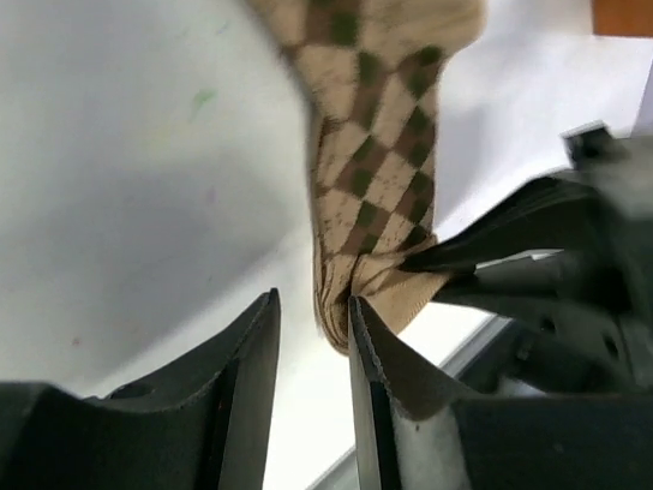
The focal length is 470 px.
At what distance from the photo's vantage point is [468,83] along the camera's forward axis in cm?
24.2

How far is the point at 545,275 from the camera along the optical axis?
0.178 m

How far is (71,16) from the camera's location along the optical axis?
109mm

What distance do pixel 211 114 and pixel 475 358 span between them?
302 millimetres

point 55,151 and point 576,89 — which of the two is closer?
point 55,151

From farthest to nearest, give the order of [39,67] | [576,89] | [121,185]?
[576,89] > [121,185] > [39,67]

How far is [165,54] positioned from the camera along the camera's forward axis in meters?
0.128

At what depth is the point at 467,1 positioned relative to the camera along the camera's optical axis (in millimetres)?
187

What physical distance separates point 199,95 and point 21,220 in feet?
0.192

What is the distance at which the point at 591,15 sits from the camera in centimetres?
32.8

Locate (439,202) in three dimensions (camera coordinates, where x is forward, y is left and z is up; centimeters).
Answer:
(26.0, -6.3, 2.4)

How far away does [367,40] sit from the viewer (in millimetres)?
166

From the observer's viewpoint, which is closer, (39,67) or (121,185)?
(39,67)

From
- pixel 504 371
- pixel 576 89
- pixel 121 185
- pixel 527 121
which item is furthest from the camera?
pixel 504 371

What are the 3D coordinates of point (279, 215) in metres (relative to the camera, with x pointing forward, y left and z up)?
(0.177, 0.018, 0.011)

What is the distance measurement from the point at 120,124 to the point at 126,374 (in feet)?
0.259

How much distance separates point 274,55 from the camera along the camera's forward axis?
0.500 ft

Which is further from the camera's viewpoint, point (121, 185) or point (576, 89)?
point (576, 89)

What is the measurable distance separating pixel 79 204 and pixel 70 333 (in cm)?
3.8

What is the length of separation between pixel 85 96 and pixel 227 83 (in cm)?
4.2

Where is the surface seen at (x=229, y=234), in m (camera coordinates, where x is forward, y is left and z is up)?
(0.163, 0.033, 0.004)

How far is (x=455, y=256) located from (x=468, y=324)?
6.72 inches

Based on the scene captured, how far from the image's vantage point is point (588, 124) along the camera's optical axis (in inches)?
15.86
